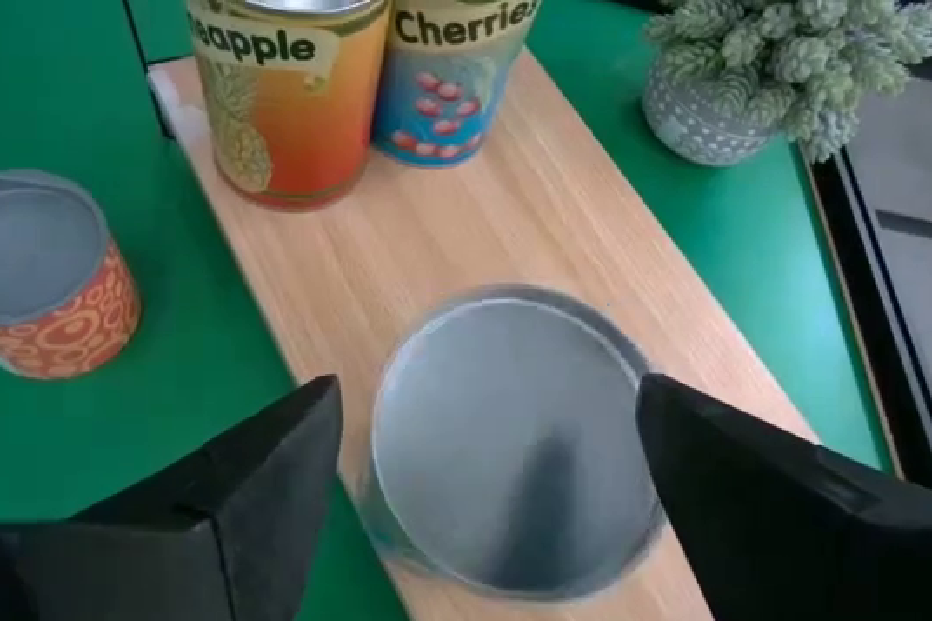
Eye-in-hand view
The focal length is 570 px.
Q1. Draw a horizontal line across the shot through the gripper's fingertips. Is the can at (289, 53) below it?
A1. no

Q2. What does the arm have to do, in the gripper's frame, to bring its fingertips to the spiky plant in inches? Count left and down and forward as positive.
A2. [-6.3, -3.0, +8.2]

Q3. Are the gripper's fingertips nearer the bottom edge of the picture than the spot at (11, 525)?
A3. no

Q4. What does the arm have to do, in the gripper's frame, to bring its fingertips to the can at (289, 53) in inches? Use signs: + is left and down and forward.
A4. [+2.3, -2.7, +3.6]

